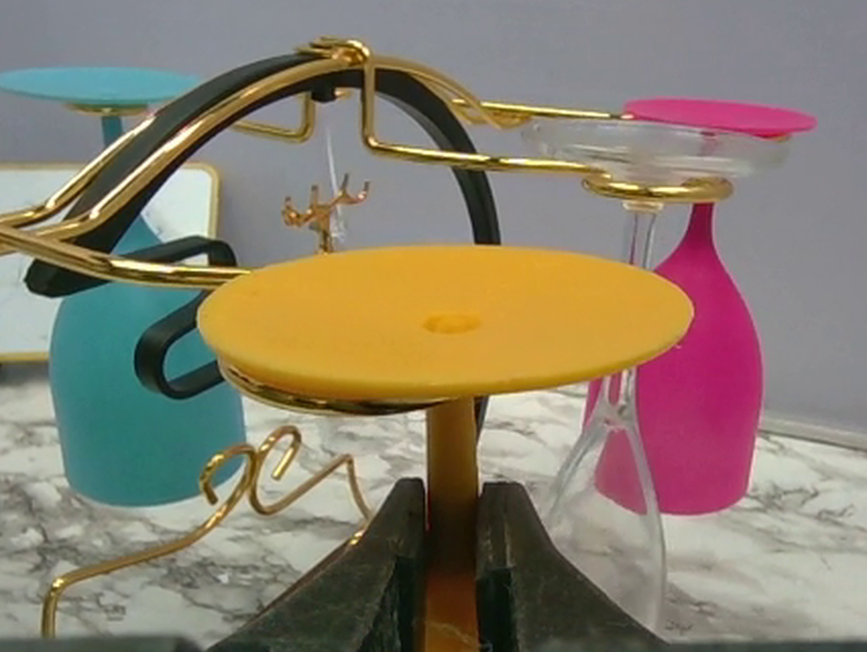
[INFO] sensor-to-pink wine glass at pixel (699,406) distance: 342 mm.
